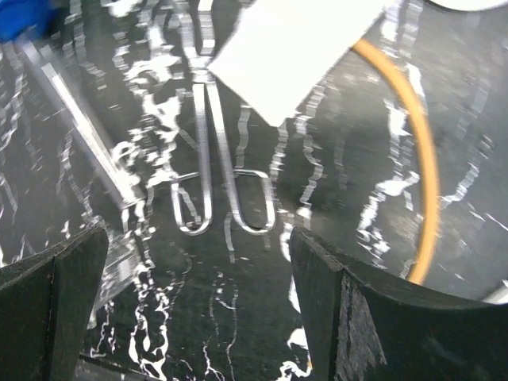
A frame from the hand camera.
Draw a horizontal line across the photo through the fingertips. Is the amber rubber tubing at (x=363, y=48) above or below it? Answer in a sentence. In the photo, the amber rubber tubing at (x=363, y=48) is above the fingertips.
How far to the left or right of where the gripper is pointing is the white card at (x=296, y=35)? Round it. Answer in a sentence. The left/right displacement of the white card at (x=296, y=35) relative to the tool tip is 6 cm right.
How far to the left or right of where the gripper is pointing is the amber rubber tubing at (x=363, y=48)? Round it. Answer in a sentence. The left/right displacement of the amber rubber tubing at (x=363, y=48) relative to the tool tip is 10 cm right.
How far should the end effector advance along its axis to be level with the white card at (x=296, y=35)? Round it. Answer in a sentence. Measured along the approach axis, the fingertips are short of the white card at (x=296, y=35) by 12 cm.
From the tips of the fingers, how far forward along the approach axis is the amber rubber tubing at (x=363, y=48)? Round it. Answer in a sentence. Only counting the approach direction, the amber rubber tubing at (x=363, y=48) is forward of the fingertip plane by 11 cm.
